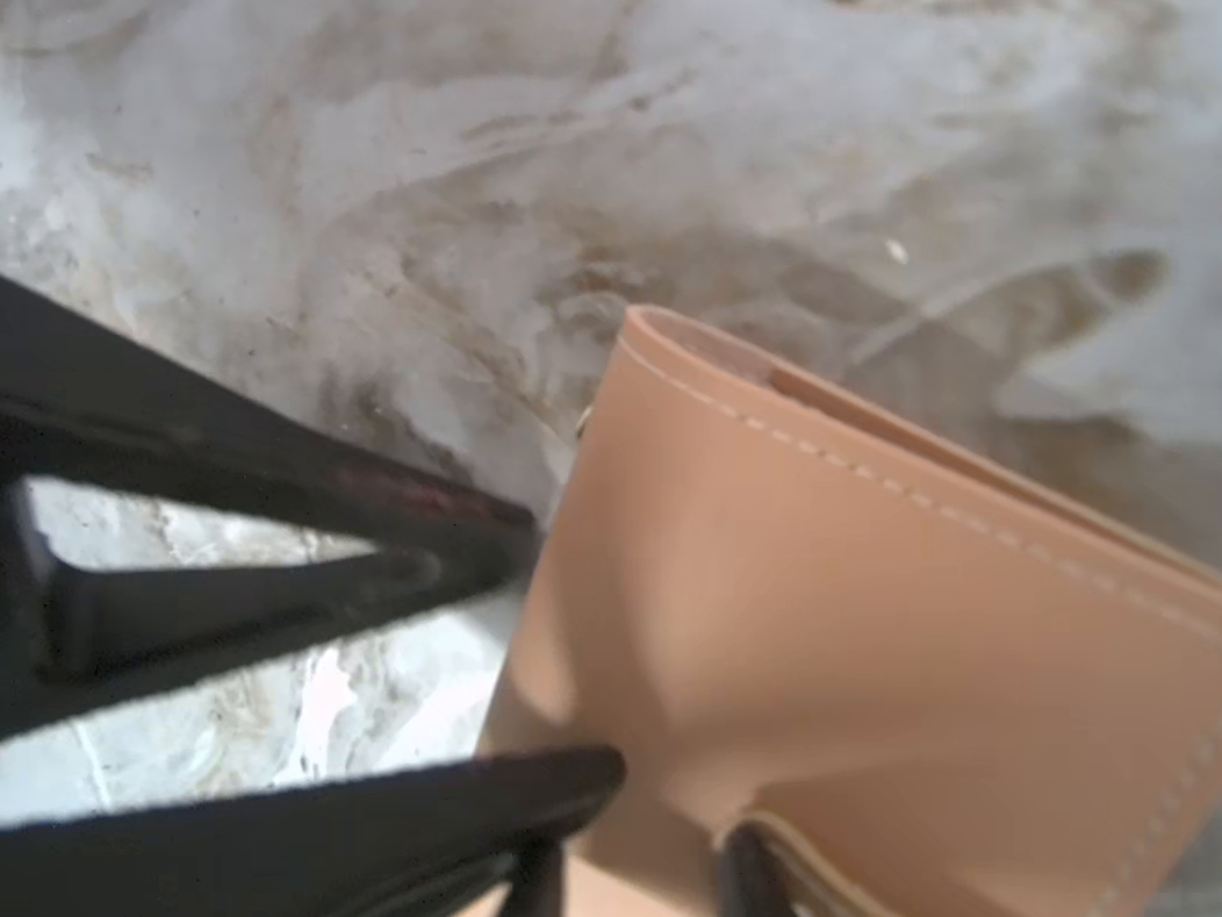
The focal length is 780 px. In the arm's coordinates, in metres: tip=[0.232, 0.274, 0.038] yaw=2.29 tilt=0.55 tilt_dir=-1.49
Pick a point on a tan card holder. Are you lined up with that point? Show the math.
Tan card holder: pixel (874, 652)
Where the gripper would land: (649, 863)
Offset right in the picture: about 0.026 m
Offset up in the picture: about 0.031 m
Picture right, in the arm's axes = (cos(yaw), sin(yaw)) = (cos(2.29), sin(2.29)) = (-0.659, 0.752)
Picture up, in the arm's axes = (-sin(yaw), cos(yaw)) = (-0.752, -0.659)
Move = offset right * picture right + offset up * picture up = 0.026 * (-0.659, 0.752) + 0.031 * (-0.752, -0.659) = (-0.040, -0.001) m
Target = tip + move = (0.232, 0.274) + (-0.040, -0.001) = (0.192, 0.273) m
Length of the move = sqrt((-0.040)^2 + (-0.001)^2) = 0.040 m
Lined up (within 0.02 m)? 0.040 >= 0.02, so no
